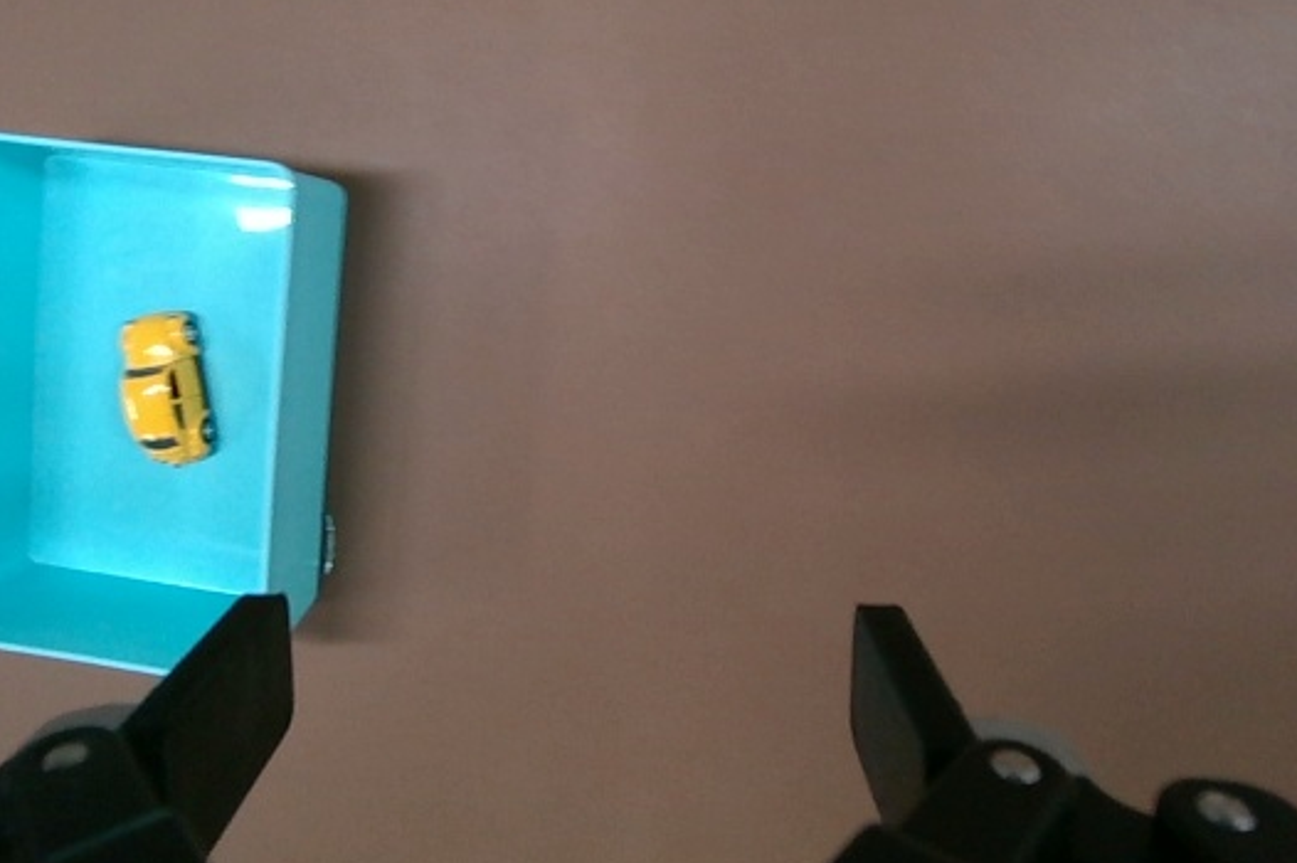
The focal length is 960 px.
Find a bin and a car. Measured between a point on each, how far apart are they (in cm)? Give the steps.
Bin: at (319, 361), depth ≈ 62.7 cm
Car: at (166, 390), depth ≈ 64.6 cm
Offset across the image ≈ 11.3 cm
Depth offset = 64.6 − 62.7 = 1.9 cm
Straight-line distance = √(offset across the image² + depth offset²) = √(11.3² + 1.9²) = 11.5 cm
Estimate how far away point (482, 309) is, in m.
0.65
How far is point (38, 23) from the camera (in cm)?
66.0
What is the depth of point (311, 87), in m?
0.65
